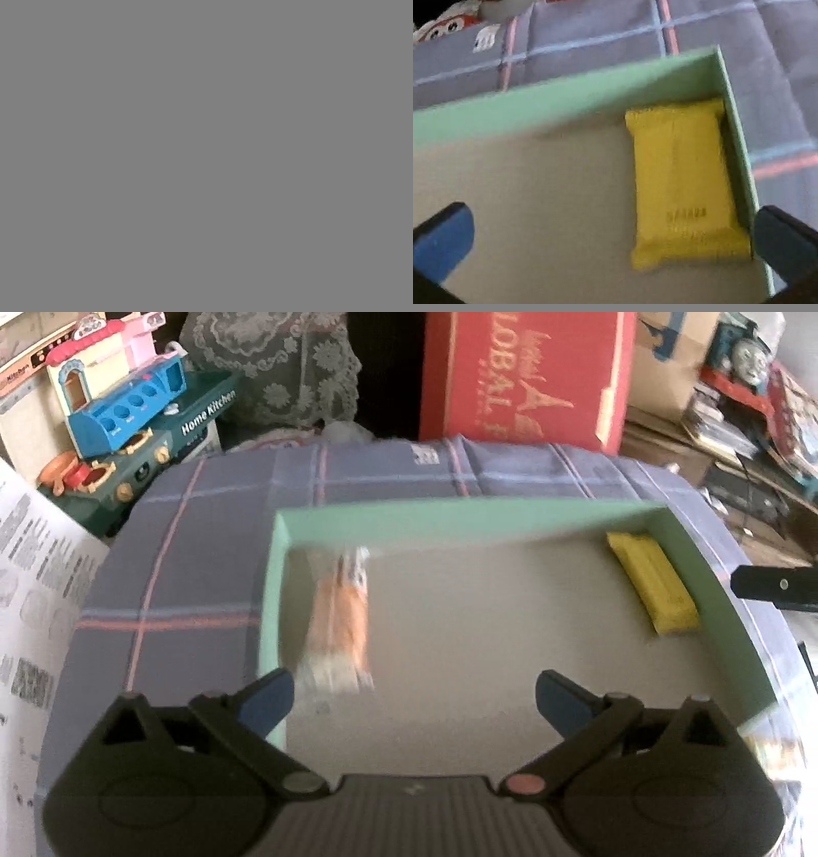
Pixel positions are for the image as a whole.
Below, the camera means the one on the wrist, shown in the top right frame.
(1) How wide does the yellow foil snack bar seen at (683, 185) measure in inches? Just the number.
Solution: 2.4
